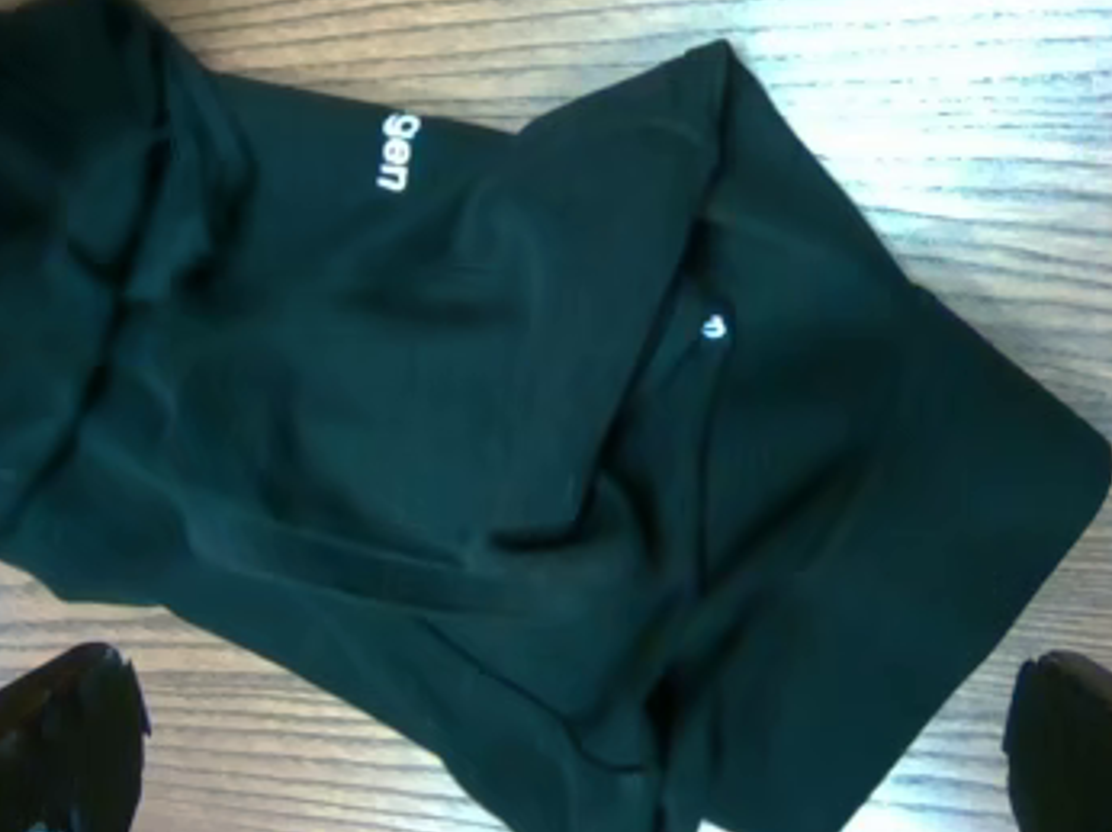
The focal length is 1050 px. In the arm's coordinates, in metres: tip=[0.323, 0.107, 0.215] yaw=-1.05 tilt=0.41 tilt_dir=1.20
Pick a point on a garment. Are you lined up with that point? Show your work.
Garment: at (522, 419)
Where the gripper would land: (770, 373)
Error right in the image: about -0.068 m
Error up in the image: about -0.015 m
Image right, in the arm's axes = (cos(yaw), sin(yaw)) = (cos(-1.05), sin(-1.05)) = (0.498, -0.867)
Image up, in the arm's axes = (-sin(yaw), cos(yaw)) = (0.867, 0.498)
Move = error right * image right + error up * image up = -0.068 * (0.498, -0.867) + (-0.015) * (0.867, 0.498) = (-0.047, 0.051) m
Goal = tip + move = (0.323, 0.107) + (-0.047, 0.051) = (0.276, 0.158) m
Distance to move = sqrt((-0.047)^2 + 0.051^2) = 0.069 m
Lined up (within 0.02 m)? 0.069 >= 0.02, so no
